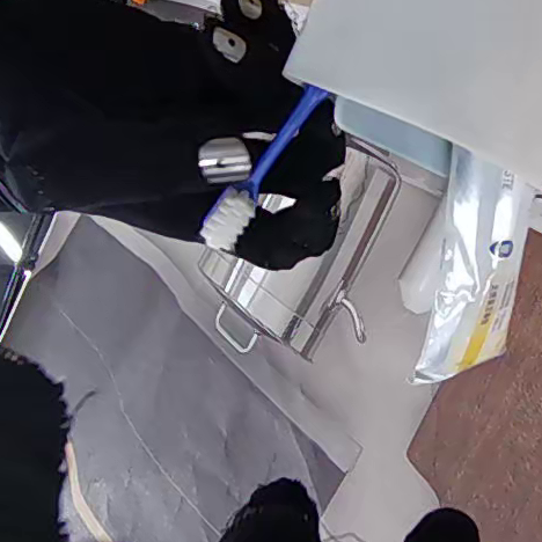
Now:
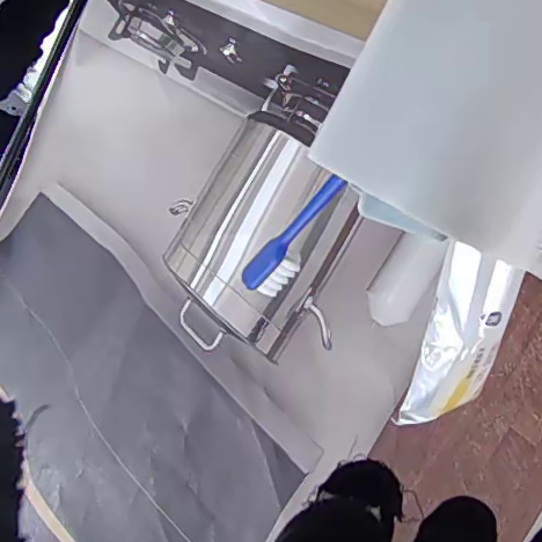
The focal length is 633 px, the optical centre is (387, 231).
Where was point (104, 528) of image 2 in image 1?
[151, 539]
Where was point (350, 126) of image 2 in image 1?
[328, 32]
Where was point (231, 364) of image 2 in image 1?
[266, 365]
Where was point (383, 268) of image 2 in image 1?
[414, 255]
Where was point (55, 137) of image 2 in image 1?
hidden
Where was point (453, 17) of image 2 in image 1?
out of view
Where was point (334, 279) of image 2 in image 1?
[365, 270]
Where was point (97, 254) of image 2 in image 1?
[136, 266]
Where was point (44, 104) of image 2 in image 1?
hidden
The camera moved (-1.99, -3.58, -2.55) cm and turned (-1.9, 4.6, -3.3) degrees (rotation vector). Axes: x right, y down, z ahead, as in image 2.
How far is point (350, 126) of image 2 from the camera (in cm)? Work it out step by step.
Match in image 1: (328, 32)
Lens distortion: small
Without the rotation = (328, 32) rotated by (1.9, -4.6, 3.3) degrees = (288, 2)
Shift in y = 2 − 126 = -124 px
Pixels from centre = 2 − 231 = -229 px
Depth = (focal length × move down − pixels from centre × move ahead) / shift = (633 × (-3.58) − (-229) × (-2.55)) / (-124) = (-2266.14 − 583.95) / (-124) = -2850.09 / (-124) = 23.0 cm
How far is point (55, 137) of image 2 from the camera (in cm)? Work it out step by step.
Match in image 1: hidden, so can't triangulate
Depth by eye ≈ 104.3 cm
